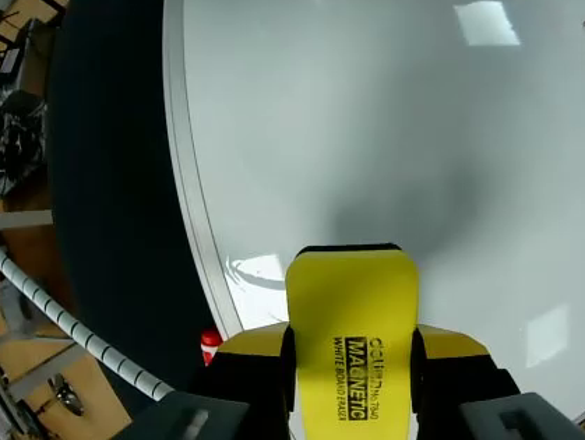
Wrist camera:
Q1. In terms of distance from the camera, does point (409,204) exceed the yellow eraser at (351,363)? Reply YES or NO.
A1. YES

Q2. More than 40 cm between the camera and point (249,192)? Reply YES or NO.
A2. NO

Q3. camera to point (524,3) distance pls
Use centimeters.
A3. Approximately 13.4 cm

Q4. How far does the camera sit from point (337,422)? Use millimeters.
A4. Approximately 95 mm

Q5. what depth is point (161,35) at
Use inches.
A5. Approximately 7.0 in

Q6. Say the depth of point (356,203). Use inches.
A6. Approximately 6.6 in

